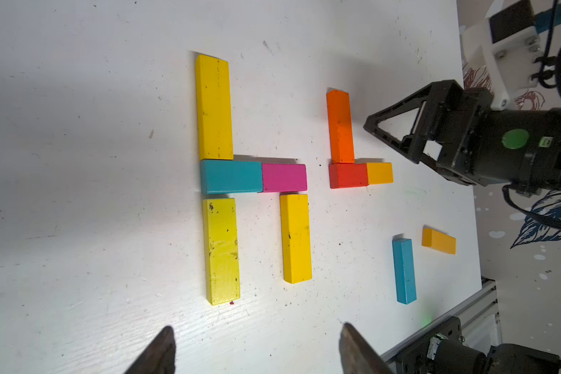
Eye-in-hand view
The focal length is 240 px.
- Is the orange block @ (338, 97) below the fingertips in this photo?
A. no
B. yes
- A
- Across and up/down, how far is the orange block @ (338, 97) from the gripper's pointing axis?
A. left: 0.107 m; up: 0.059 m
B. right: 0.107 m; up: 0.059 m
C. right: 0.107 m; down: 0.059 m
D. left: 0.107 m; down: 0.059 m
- B
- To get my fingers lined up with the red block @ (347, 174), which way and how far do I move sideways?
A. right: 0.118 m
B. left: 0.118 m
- A
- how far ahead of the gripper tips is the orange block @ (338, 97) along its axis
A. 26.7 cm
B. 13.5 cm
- A
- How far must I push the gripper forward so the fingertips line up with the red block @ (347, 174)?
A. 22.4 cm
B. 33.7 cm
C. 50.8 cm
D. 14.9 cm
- A
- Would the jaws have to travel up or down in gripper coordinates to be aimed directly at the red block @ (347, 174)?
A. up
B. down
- B
